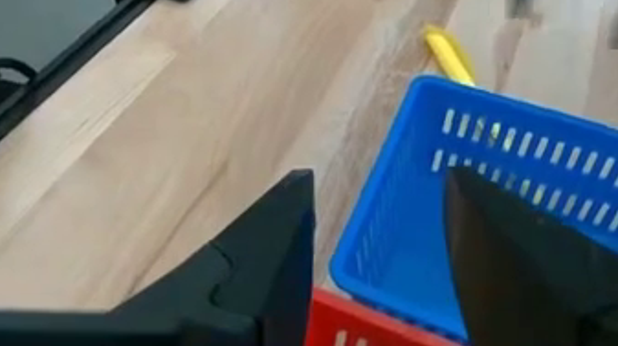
### Gripper needs to go left or right to reach the yellow marker at (x=450, y=55)?
right

### How far to go forward till I'm level with the yellow marker at (x=450, y=55)?
242 mm

